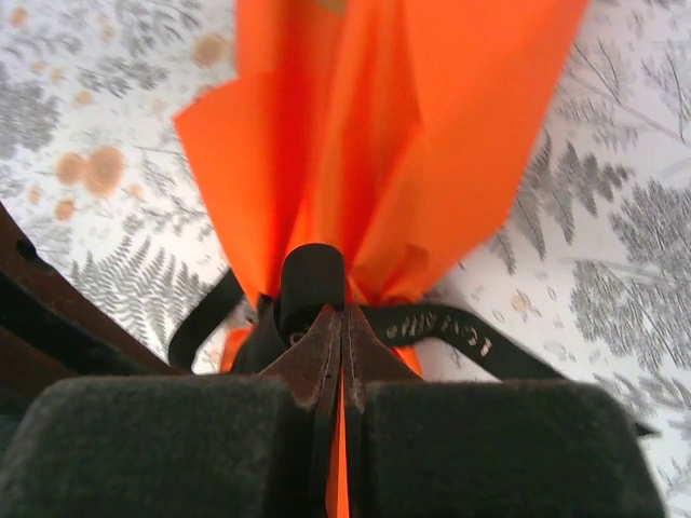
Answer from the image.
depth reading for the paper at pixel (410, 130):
8 in
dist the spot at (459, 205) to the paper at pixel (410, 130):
2 in
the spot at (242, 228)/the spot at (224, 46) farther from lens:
The spot at (224, 46)
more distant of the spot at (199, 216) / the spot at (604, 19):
The spot at (199, 216)
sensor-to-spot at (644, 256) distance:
9 in
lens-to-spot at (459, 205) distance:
8 in
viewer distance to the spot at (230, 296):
12 in
